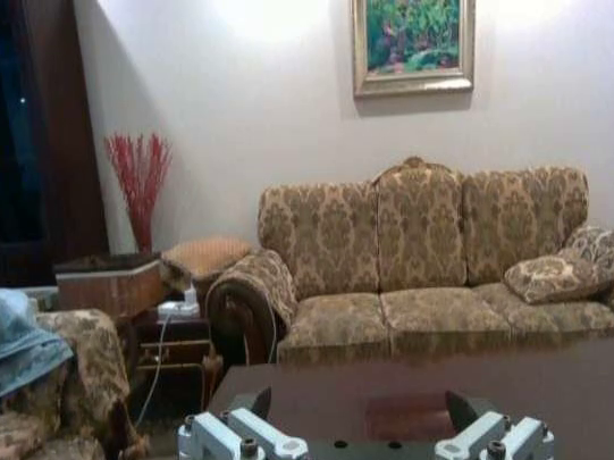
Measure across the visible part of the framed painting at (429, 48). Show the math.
Physical span ~ 77.8 cm
Edges: (354, 48), (473, 48)
Span in the image = 473 - 354 = 119 px
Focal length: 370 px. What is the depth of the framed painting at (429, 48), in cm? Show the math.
Distance from the camera = focal length * physical span / span in the image = 370 * 77.8 / 119 = 241.9 cm
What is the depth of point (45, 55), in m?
2.18
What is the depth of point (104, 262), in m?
2.00
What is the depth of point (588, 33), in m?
2.39
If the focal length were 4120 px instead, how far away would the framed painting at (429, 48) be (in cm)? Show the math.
Distance from the camera = focal length * physical span / span in the image = 4120 * 77.8 / 119 = 2693.6 cm
